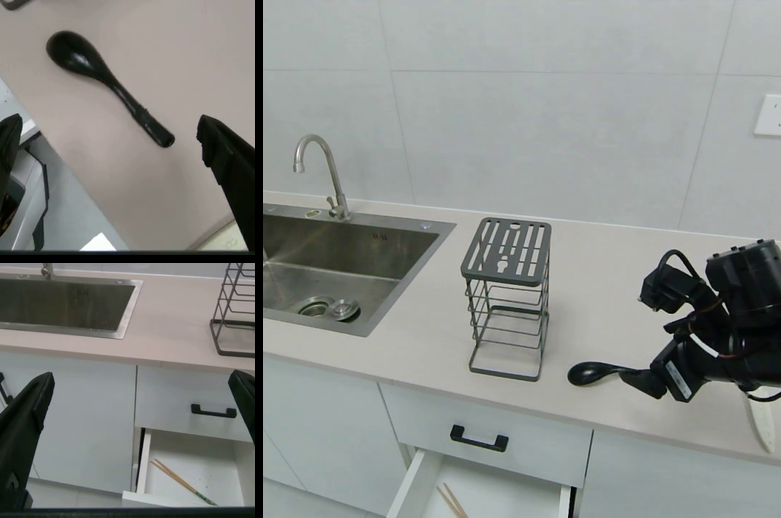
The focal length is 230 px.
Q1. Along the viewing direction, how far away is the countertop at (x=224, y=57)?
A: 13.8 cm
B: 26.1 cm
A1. B

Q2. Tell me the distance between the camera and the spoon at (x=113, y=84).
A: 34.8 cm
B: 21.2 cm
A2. B

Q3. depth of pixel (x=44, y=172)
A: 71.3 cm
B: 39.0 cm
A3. A

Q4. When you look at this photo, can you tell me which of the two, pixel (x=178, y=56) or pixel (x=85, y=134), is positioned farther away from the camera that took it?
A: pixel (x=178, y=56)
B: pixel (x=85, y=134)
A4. A

